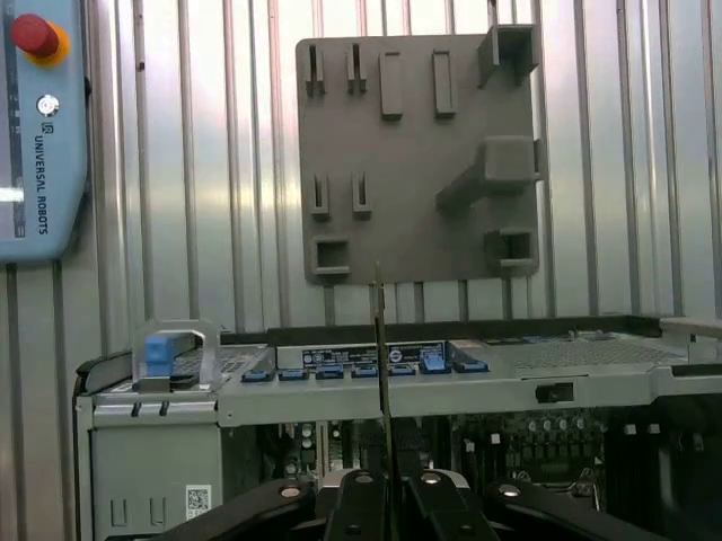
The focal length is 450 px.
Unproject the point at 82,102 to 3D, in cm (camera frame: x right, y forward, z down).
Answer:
(-22.7, 36.4, -14.4)

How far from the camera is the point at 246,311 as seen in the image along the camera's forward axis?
1.287 ft

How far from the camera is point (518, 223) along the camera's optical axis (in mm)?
392

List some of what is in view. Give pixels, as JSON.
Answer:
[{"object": "ram stick", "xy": [380, 338]}]

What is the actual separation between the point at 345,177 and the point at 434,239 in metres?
0.095

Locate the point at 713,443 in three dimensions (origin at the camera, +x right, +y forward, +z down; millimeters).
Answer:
(263, 328, 124)

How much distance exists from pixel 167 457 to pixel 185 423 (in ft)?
0.069

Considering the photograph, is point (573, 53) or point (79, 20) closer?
point (79, 20)

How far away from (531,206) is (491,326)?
11.2 cm

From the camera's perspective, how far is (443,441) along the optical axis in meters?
0.376

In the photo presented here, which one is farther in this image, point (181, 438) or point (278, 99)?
point (278, 99)

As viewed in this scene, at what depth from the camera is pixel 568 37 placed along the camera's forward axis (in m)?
0.404

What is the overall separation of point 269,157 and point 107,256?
16.6 centimetres

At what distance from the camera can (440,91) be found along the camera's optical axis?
384 mm

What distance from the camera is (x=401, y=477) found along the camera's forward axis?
12.6cm

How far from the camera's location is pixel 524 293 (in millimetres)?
399

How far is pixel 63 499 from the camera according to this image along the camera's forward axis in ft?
1.247

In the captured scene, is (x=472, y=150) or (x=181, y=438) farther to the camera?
(x=472, y=150)
